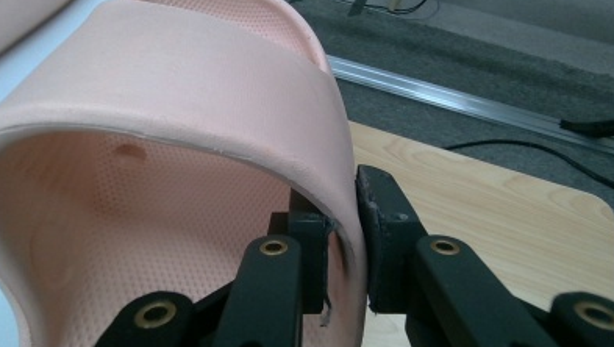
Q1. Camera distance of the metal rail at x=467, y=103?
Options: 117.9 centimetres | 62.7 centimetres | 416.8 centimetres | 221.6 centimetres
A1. 117.9 centimetres

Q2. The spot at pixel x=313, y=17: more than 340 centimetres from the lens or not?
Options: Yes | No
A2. No

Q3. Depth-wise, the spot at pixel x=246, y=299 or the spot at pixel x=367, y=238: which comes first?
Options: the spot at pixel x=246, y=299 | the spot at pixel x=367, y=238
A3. the spot at pixel x=246, y=299

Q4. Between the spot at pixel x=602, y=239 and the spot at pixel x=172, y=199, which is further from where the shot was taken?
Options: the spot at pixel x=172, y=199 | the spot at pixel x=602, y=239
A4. the spot at pixel x=602, y=239

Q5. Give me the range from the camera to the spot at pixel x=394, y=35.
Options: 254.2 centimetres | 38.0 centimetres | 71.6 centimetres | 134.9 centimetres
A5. 134.9 centimetres

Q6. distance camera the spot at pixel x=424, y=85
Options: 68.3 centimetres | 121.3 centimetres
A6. 121.3 centimetres

